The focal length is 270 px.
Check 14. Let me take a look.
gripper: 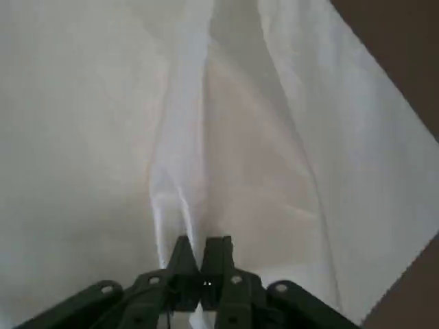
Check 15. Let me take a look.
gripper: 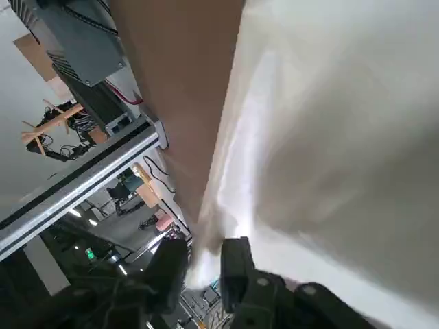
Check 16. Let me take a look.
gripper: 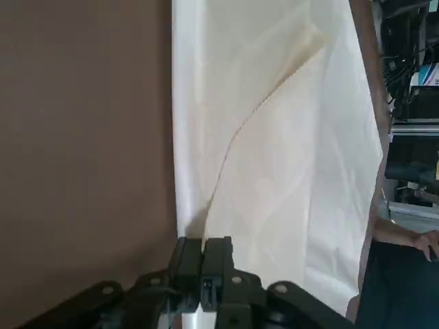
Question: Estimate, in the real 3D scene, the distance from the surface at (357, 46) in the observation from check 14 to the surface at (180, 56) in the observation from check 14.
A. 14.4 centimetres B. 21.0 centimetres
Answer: A

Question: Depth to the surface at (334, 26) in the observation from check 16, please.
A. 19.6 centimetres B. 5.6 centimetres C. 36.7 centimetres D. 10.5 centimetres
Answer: C

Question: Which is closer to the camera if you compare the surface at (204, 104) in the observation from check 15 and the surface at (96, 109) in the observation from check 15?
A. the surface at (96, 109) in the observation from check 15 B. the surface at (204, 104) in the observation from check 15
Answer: B

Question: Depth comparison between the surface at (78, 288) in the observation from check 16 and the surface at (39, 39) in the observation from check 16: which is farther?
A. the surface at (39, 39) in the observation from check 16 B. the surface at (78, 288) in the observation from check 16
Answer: B

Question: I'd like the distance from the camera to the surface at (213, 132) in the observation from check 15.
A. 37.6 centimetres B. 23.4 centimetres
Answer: B

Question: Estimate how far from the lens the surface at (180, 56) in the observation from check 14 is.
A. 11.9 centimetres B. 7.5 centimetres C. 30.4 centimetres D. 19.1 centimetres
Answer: D

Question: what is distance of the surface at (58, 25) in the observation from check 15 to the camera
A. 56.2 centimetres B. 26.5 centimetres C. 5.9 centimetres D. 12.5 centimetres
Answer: B

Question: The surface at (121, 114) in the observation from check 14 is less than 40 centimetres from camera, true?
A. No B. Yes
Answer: B

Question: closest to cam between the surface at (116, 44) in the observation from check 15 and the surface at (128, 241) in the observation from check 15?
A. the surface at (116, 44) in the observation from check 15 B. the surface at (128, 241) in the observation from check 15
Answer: A

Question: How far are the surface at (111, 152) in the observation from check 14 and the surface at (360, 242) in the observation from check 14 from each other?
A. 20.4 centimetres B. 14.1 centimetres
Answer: A

